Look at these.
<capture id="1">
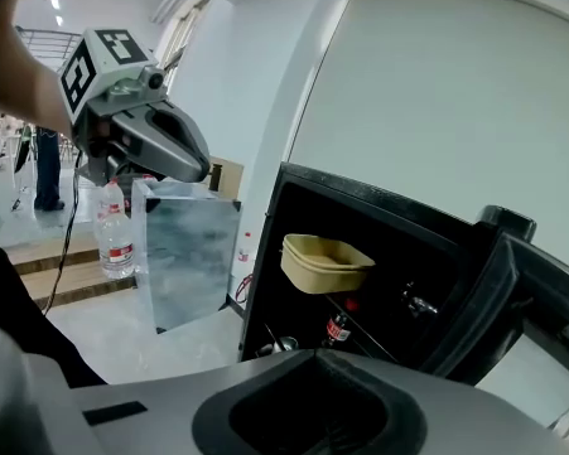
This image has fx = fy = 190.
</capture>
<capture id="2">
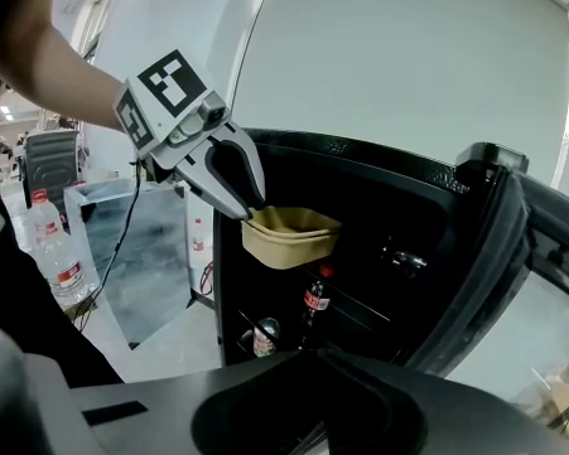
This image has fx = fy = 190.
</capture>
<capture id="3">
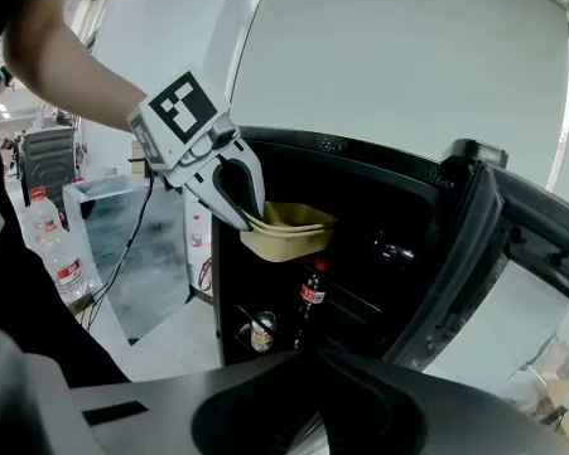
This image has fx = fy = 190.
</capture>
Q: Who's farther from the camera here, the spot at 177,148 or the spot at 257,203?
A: spot at 257,203
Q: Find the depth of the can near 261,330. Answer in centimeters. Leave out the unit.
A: 42.5
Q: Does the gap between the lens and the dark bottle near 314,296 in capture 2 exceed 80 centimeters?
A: No.
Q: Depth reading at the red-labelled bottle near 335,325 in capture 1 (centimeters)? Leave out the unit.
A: 37.0
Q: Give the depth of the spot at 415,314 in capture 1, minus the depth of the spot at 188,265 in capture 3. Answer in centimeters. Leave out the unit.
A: -103.1
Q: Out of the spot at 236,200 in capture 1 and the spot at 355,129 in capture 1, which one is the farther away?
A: spot at 236,200 in capture 1
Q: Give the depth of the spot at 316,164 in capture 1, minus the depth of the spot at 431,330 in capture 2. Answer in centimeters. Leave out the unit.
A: 106.0
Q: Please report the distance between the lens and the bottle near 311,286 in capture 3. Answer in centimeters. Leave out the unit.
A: 39.9
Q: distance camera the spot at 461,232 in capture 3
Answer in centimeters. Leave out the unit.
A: 7.4
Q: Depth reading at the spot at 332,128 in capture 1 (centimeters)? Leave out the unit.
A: 106.2
